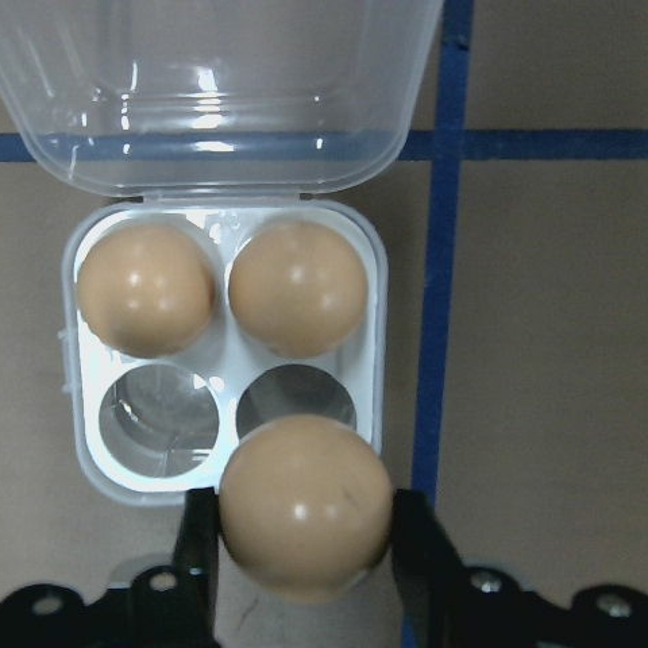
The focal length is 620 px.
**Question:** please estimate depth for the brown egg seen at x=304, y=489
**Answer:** 5.4 inches

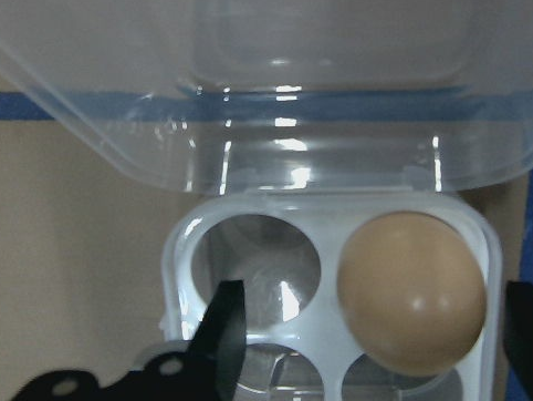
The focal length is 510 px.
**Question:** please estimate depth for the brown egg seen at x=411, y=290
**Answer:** 5.1 inches

